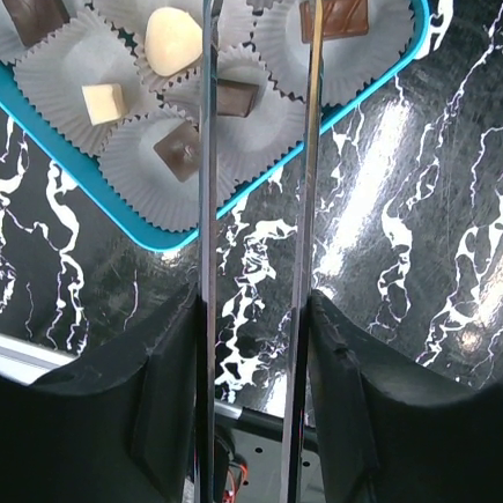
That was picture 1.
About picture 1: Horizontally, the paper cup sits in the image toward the left.
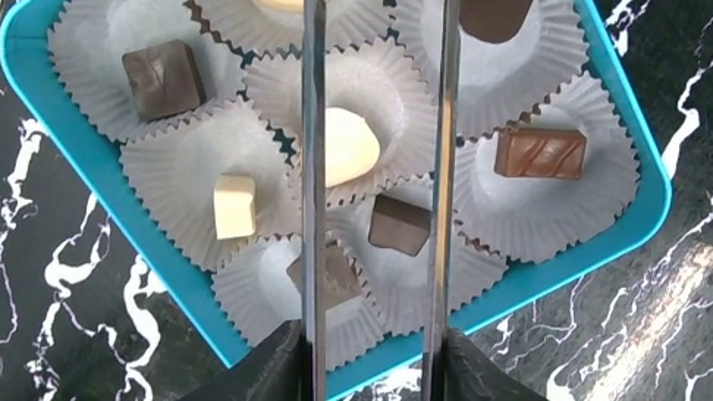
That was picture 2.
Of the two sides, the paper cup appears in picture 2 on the right.
